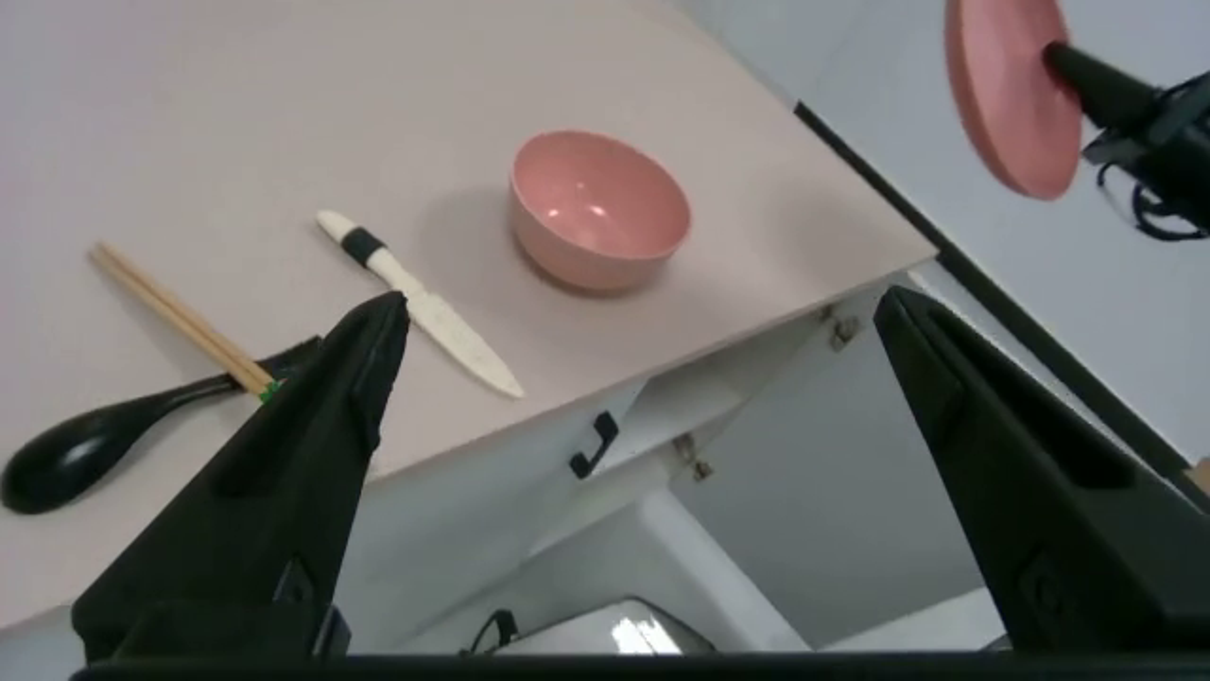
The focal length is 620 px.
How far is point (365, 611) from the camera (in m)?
0.58
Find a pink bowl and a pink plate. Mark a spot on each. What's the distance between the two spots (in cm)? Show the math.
Pink bowl: at (598, 199), depth ≈ 52.4 cm
Pink plate: at (1018, 106), depth ≈ 41.2 cm
Difference in the image plane ≈ 28.7 cm
Depth difference = 52.4 − 41.2 = 11.2 cm
Straight-line distance = √(difference in the image plane² + depth difference²) = √(28.7² + 11.2²) = 30.8 cm
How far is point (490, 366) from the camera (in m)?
0.39
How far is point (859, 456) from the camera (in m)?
0.85
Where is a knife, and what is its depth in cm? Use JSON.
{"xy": [430, 311], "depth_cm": 40.1}
